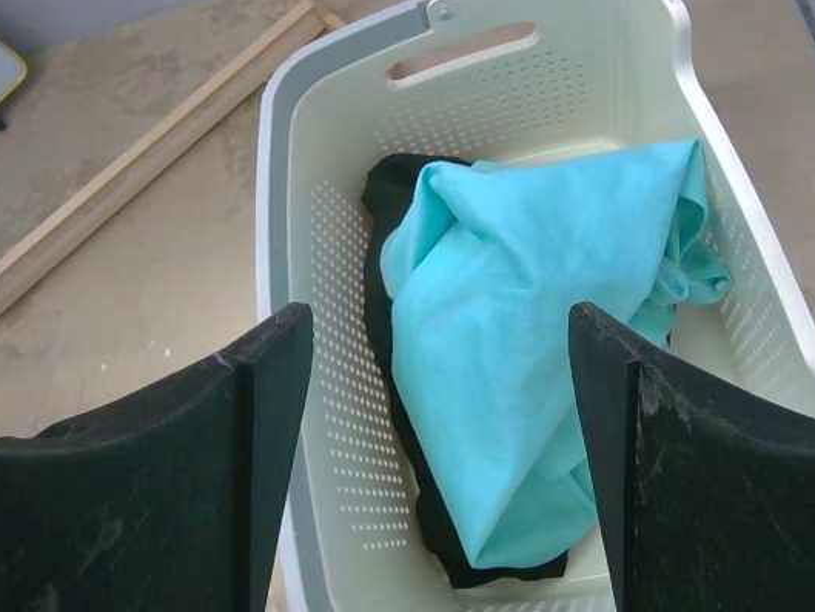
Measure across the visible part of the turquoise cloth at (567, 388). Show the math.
Real span ≈ 23.5 cm
Opposite edges: (543, 167), (584, 532)
Apparent span = √((584 − 543)² + (532 − 167)²) = 367 px
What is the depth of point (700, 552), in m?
0.073
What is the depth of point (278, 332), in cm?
12.1
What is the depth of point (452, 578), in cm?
41.2
